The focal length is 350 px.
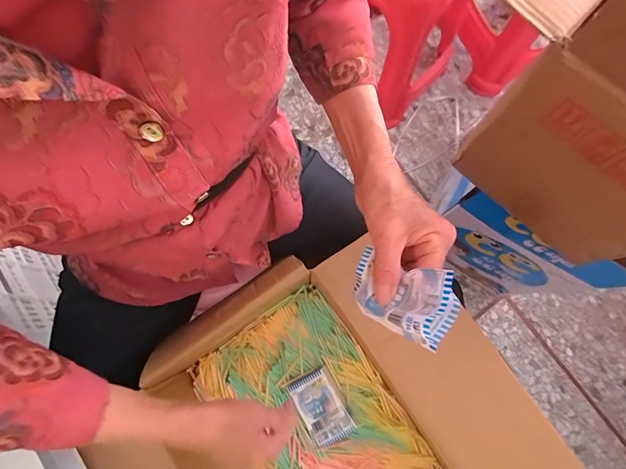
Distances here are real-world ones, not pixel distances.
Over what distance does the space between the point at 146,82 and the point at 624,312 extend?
136.6cm

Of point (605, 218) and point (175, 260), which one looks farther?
point (605, 218)

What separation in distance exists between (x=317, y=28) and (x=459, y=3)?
3.223 feet

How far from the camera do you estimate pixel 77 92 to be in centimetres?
18.4

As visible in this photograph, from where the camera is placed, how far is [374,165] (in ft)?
1.007

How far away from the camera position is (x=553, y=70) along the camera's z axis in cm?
36.1

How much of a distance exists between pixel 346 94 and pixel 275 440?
14.02 inches

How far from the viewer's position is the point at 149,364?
0.454 m

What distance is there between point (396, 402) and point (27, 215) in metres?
0.542

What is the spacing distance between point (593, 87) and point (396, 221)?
0.251 meters

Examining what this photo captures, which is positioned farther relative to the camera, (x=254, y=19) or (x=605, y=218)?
(x=605, y=218)

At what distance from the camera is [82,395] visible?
11.74 inches

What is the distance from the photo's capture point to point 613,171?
1.289ft

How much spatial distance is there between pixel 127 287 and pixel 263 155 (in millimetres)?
230

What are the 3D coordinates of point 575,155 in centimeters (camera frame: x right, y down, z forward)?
(30.0, -9.1, 40.6)

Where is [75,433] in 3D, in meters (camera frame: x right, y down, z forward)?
(-0.188, 0.158, 0.281)

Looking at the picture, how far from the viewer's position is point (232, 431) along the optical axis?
0.336 metres

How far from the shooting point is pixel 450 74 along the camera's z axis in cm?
119.9

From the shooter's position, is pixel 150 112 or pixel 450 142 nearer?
pixel 150 112

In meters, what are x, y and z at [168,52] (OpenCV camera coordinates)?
(-0.083, -0.105, 0.204)

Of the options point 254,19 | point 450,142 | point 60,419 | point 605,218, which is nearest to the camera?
point 254,19

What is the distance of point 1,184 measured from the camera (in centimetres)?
20.0

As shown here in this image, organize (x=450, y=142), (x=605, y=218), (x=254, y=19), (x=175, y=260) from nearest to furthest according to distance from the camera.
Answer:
1. (x=254, y=19)
2. (x=175, y=260)
3. (x=605, y=218)
4. (x=450, y=142)
